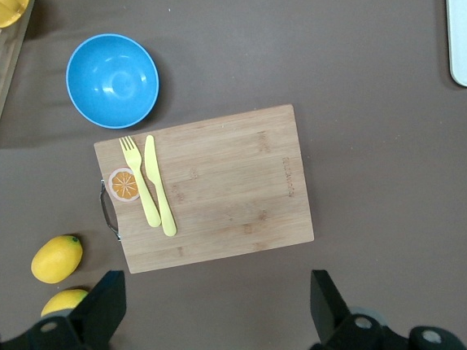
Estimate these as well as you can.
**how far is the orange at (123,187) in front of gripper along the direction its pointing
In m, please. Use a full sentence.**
Ignoring sideways offset, the orange at (123,187) is ahead of the fingertips along the gripper's pointing direction by 0.356 m.

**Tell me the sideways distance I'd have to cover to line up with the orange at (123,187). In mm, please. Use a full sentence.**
The side-to-side move that centers the gripper on the orange at (123,187) is 181 mm to the left.

